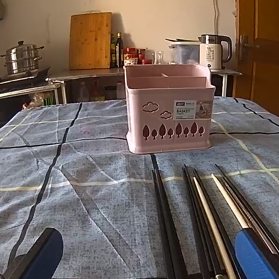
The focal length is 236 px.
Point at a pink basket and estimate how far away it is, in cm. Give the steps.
Position in the image: (168, 111)
Endpoints: (126, 110), (212, 106)
Apparent size = sqrt((212 - 126)^2 + (110 - 106)^2) = 86 px
True size ≈ 14.3 cm
Distance = focal length * true size / apparent size = 236 * 14.3 / 86 = 39.2 cm
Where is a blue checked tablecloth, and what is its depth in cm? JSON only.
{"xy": [0, 203], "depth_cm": 26.6}
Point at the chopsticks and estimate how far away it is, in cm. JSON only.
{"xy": [206, 234], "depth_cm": 22.7}
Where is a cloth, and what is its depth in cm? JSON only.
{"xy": [76, 188], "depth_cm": 29.8}
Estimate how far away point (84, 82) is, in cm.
154.9
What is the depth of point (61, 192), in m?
0.290
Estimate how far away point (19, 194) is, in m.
0.287
